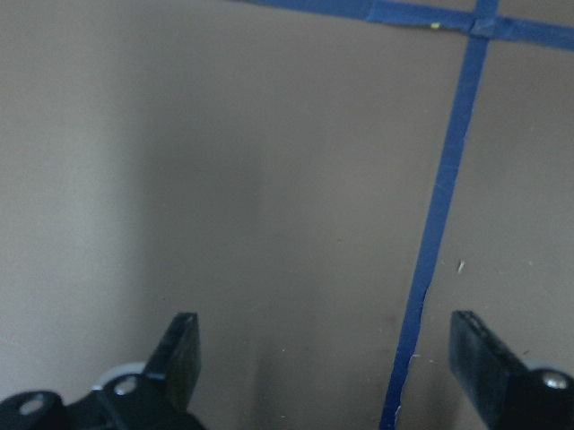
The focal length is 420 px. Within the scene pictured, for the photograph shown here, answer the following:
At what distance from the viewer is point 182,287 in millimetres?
216

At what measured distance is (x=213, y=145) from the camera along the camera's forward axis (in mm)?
199

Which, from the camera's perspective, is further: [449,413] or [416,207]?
[449,413]

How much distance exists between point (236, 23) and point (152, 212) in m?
0.097

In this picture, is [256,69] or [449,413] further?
[449,413]

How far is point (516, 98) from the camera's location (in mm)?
196

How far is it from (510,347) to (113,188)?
0.224 meters

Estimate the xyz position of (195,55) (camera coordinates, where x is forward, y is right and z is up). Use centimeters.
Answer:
(18.9, -4.4, 7.1)

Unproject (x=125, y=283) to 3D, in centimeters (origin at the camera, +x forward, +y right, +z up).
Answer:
(21.6, -8.7, -3.6)

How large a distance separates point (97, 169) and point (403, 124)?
0.485 ft

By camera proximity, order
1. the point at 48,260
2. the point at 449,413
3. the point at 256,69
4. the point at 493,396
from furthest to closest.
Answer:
the point at 449,413 → the point at 48,260 → the point at 256,69 → the point at 493,396

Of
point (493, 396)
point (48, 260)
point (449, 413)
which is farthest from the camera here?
point (449, 413)

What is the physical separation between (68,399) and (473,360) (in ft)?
0.709

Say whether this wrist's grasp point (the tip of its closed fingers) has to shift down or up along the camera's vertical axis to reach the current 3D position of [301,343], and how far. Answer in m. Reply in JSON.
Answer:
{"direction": "down", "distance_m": 0.031}

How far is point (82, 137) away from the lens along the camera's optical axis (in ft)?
0.648

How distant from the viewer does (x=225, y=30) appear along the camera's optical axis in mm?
187

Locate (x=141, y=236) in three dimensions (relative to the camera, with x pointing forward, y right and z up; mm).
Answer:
(210, -77, -12)

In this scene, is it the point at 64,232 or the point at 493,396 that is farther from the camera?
the point at 64,232

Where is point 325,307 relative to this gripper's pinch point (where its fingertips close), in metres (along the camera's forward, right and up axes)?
(0.061, 0.005, -0.011)

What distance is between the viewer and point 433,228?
0.211 m

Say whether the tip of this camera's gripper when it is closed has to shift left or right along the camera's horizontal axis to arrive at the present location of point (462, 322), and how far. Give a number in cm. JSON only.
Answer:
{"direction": "right", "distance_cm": 4.2}

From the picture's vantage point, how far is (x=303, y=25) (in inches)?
7.37

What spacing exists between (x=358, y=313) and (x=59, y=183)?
163 mm

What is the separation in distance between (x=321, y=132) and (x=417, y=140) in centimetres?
4.6

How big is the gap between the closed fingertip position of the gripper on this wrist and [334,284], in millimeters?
59

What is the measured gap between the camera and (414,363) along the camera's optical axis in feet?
0.751

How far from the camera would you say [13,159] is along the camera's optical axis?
20.0 cm
